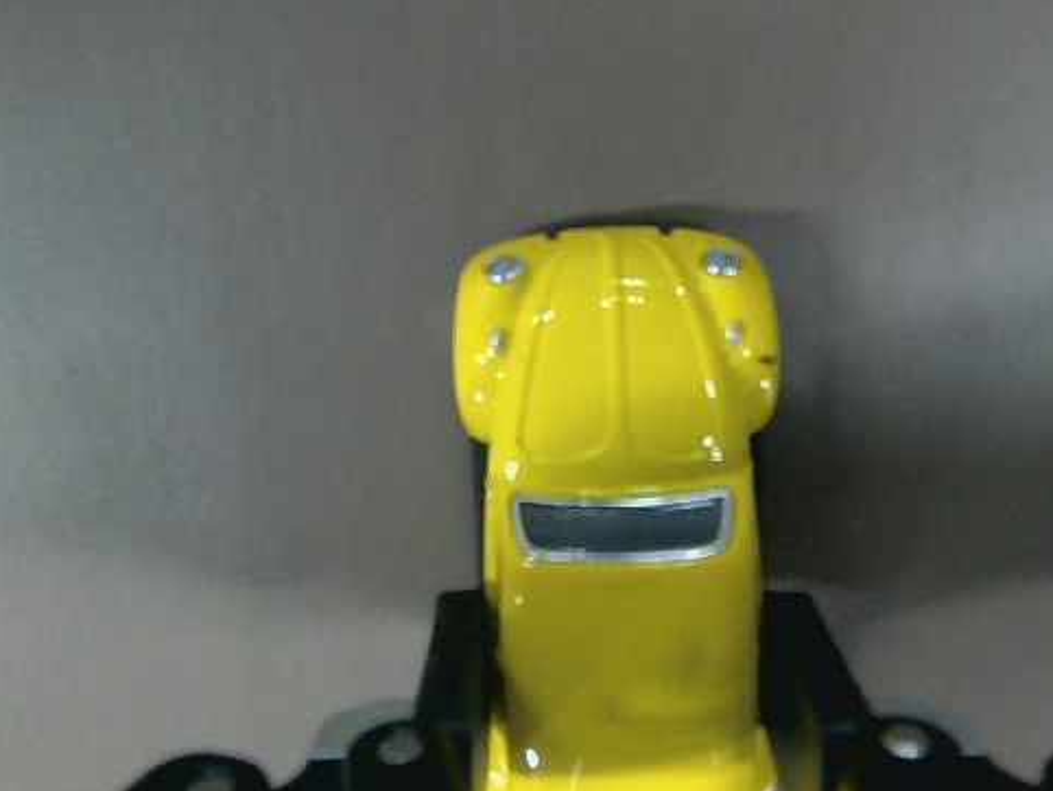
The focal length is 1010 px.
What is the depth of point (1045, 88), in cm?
16.2
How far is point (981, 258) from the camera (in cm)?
16.6
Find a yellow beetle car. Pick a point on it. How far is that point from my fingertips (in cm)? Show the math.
Where the fingertips would meet: at (634, 642), depth ≈ 16.0 cm
Yellow beetle car: at (617, 475), depth ≈ 13.7 cm
Forward = object depth - fingertip depth = 13.7 - 16.0 = -2.3 cm
Right of the fingertips ≈ -0.4 cm
Down from the fingertips ≈ -3.1 cm
Straight-line distance = √(forward² + right² + down²) = √((-2.3)² + (-0.4)² + (-3.1)²) = 3.9 cm
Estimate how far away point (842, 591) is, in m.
0.175
